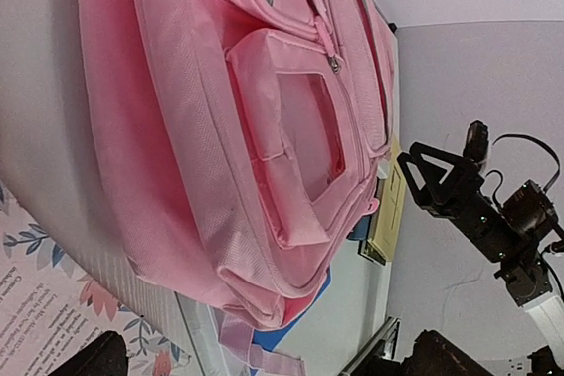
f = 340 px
Would cropping away the left half of the photo leave the book seen at <36, 308> in it?
=> No.
Would a small pan to the right move the book seen at <36, 308> closer to the edge of the picture?
=> Yes.
